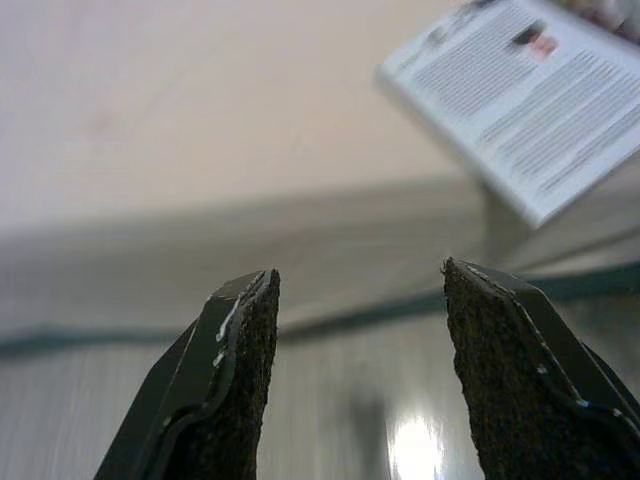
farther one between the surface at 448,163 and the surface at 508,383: the surface at 448,163
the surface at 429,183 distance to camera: 11.9 inches
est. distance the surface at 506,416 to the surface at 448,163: 9.7 inches
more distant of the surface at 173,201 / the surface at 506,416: the surface at 173,201
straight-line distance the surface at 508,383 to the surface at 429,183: 9.6 inches
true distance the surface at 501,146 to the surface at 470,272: 9.1 inches
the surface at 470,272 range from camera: 3.7 inches
